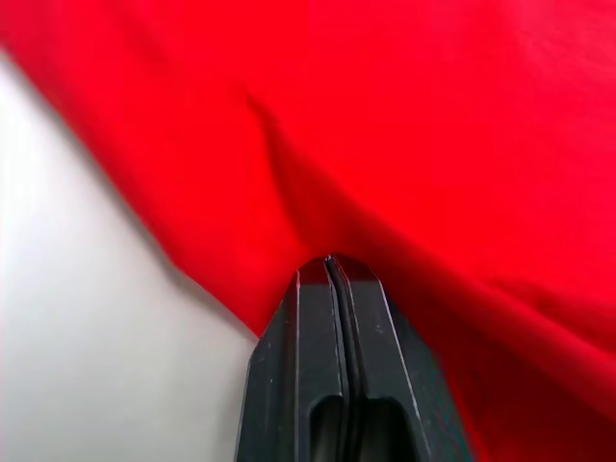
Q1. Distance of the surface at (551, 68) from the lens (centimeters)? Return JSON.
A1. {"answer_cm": 12.9}

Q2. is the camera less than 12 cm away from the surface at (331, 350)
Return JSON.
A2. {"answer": true}

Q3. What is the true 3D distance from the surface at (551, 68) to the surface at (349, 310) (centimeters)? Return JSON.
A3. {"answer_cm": 12.1}

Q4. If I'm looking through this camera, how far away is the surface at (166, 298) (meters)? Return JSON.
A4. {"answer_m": 0.095}

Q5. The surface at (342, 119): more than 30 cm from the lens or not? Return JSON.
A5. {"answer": false}

